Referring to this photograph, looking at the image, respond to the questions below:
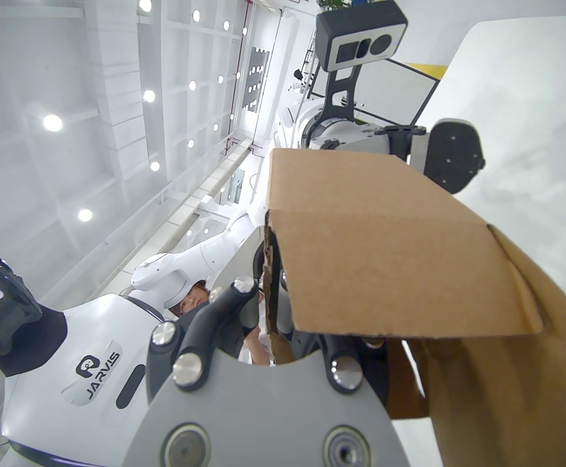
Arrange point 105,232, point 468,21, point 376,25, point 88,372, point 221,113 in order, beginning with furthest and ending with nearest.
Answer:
point 221,113 > point 105,232 > point 468,21 > point 88,372 > point 376,25

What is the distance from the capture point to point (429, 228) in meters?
0.066

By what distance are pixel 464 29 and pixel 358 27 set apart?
72.15 inches

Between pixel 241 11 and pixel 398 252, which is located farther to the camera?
pixel 241 11

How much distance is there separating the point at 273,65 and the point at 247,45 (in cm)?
96.0

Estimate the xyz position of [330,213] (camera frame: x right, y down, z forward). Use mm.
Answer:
(16, -2, 71)

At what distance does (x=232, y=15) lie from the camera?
5.040 meters

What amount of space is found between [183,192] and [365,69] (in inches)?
223.23

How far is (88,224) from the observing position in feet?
12.830

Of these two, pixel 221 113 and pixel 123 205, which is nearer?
pixel 123 205

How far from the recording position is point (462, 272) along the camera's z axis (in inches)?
2.23

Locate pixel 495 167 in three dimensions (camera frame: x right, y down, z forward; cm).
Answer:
(25.9, -6.3, 24.2)

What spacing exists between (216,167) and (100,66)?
3.687 meters

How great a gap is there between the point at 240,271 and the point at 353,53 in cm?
19.1

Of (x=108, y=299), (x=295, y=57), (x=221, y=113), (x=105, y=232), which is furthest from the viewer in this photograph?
(x=221, y=113)

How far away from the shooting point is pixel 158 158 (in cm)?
483.9

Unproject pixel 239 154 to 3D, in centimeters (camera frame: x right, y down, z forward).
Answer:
(-136.5, -204.2, 655.9)

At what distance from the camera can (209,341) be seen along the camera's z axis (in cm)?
6.2

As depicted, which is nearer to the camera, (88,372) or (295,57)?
(88,372)

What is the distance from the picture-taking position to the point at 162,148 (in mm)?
4732

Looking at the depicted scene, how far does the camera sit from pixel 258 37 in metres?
5.399

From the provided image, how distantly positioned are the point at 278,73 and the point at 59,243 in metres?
6.192

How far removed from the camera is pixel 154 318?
0.430m
